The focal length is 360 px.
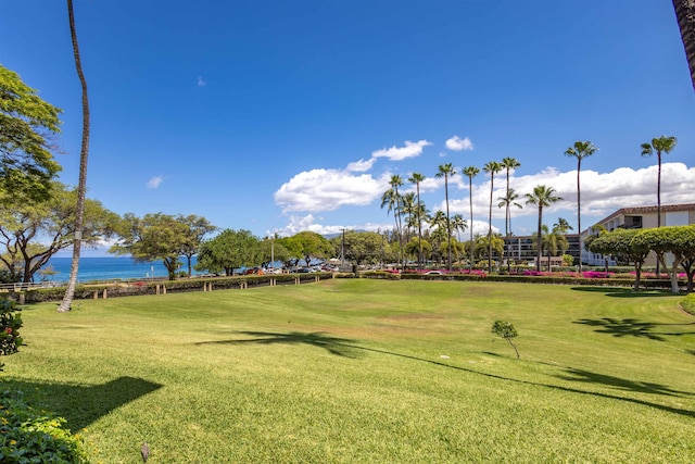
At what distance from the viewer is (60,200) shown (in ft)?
108

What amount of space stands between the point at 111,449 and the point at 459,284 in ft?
147

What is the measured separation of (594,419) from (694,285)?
1595 inches

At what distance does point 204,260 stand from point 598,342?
166 feet

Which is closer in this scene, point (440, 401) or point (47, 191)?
point (440, 401)

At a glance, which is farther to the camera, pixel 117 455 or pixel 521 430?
pixel 521 430

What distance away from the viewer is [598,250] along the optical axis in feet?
123

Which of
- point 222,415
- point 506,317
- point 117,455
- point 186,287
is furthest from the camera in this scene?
point 186,287

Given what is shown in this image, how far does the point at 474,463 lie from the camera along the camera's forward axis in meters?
4.35

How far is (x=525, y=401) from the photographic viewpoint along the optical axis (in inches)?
263

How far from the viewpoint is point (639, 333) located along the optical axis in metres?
19.2

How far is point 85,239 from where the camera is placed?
3912 centimetres

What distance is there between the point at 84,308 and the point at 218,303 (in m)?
7.97

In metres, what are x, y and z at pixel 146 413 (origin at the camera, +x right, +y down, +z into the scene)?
(-2.90, 2.61, 5.20)

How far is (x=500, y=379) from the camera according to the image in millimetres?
8844

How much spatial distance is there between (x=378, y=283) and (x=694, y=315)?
31.3m

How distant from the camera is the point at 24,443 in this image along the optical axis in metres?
2.70

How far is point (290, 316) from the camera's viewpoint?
872 inches

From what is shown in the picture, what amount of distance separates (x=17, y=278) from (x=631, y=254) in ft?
207

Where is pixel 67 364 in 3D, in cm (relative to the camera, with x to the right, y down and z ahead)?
(-547, 259, 706)

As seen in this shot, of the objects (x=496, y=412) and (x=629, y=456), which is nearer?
(x=629, y=456)

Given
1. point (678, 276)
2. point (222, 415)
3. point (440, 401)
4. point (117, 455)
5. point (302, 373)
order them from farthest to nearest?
point (678, 276)
point (302, 373)
point (440, 401)
point (222, 415)
point (117, 455)

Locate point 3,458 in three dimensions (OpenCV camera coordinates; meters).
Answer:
(-2.33, 1.53, 2.45)
